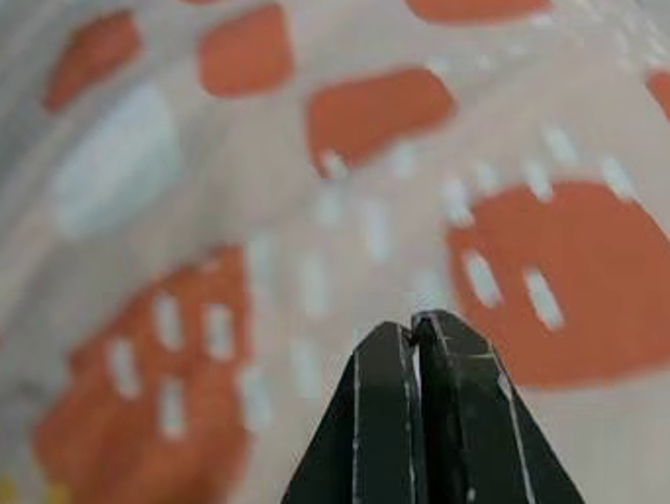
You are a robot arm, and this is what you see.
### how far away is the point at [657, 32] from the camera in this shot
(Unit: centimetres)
I'd say 33.3 centimetres.

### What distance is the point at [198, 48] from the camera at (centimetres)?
About 30.0 centimetres.

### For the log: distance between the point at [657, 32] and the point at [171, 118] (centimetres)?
I get 20.3 centimetres.

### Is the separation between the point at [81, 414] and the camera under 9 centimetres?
no

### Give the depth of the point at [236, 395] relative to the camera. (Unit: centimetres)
20.3 centimetres or so.

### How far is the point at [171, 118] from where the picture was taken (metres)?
Maybe 0.278 metres.

